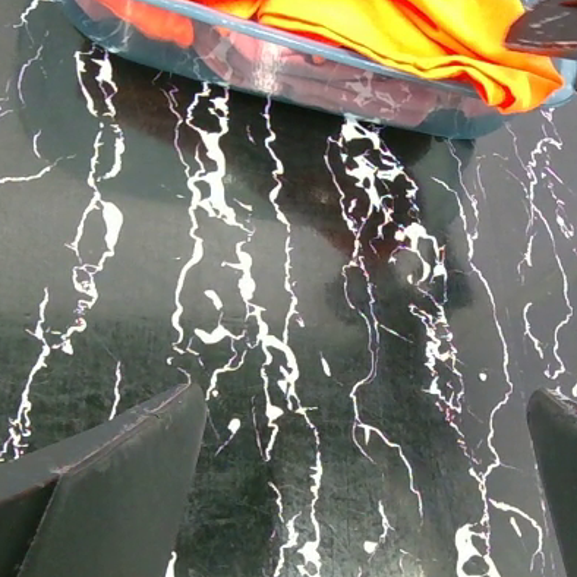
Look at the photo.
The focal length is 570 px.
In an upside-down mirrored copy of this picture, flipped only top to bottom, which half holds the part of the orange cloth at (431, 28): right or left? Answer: Right.
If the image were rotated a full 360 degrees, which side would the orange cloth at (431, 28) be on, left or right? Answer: Right.
